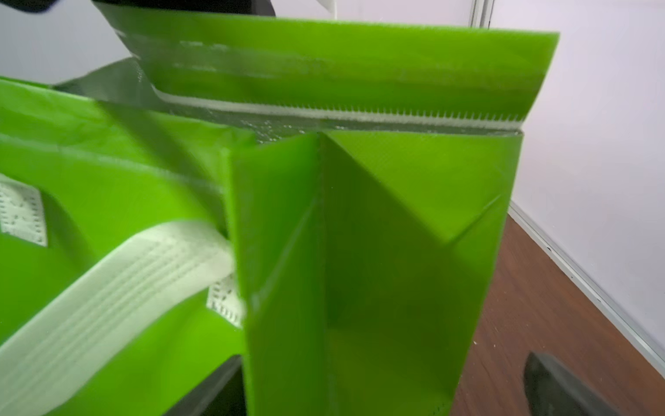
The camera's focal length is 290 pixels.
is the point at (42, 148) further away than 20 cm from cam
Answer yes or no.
No
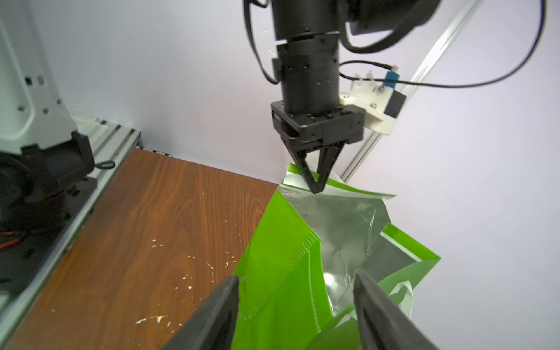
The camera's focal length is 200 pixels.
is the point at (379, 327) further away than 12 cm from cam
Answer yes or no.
No
